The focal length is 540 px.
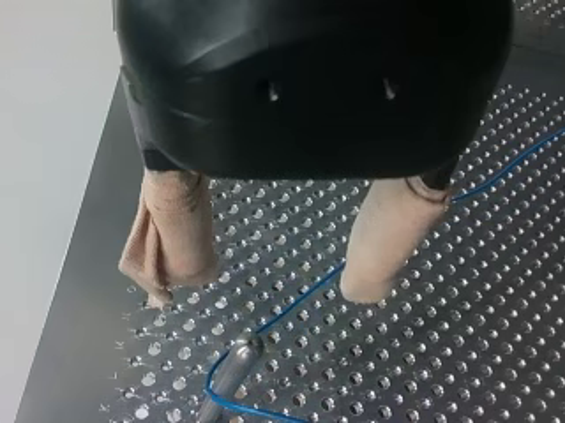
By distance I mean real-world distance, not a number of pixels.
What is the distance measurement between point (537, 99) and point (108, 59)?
435 millimetres

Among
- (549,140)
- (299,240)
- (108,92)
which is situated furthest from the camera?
(549,140)

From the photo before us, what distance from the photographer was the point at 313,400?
35.8 centimetres

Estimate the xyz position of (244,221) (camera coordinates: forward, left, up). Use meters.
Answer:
(0.419, 0.030, -0.008)

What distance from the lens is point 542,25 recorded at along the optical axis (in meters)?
0.66

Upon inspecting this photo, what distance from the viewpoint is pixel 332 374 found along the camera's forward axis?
0.37 metres

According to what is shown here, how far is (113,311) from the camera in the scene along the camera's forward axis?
35.6 centimetres

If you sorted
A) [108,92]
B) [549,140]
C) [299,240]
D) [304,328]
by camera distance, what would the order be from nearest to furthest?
[304,328] < [299,240] < [108,92] < [549,140]

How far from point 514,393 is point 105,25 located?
0.47 meters

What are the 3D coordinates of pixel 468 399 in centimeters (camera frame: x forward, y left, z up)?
(38.7, -13.2, -13.4)

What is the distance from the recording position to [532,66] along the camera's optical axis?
0.61 meters

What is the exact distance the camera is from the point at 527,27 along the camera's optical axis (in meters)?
0.65

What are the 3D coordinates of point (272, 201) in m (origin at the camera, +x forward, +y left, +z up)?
(0.434, 0.008, 0.008)

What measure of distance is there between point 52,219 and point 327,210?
213 millimetres

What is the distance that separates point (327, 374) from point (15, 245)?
0.777 ft

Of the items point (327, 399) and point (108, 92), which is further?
point (108, 92)

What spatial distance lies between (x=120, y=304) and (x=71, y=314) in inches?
1.27

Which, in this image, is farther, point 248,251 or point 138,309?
point 248,251

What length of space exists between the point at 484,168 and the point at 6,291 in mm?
416

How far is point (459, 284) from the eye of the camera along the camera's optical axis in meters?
0.44

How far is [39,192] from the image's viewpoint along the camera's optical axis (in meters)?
0.39

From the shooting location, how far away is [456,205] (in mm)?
479

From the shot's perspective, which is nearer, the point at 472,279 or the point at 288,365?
the point at 288,365
